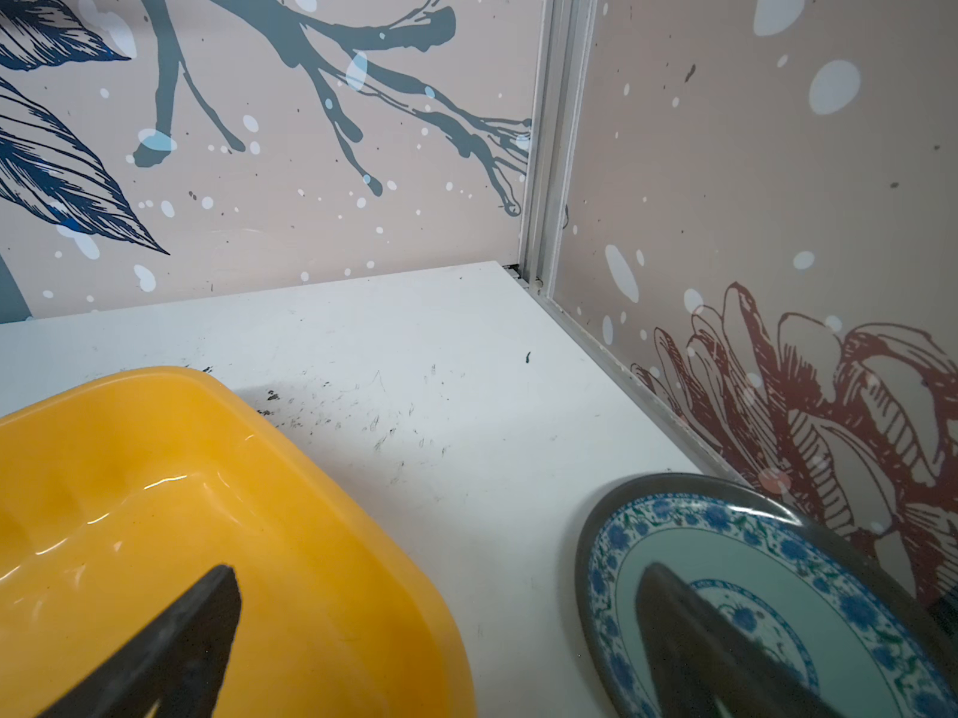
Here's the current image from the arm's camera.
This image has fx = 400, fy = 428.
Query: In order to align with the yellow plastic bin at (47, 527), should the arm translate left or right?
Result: The yellow plastic bin at (47, 527)? left.
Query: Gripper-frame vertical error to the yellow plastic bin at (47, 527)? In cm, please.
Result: Shift 7.8 cm down.
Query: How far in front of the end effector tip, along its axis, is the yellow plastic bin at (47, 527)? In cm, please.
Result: I'd say 8.3 cm.
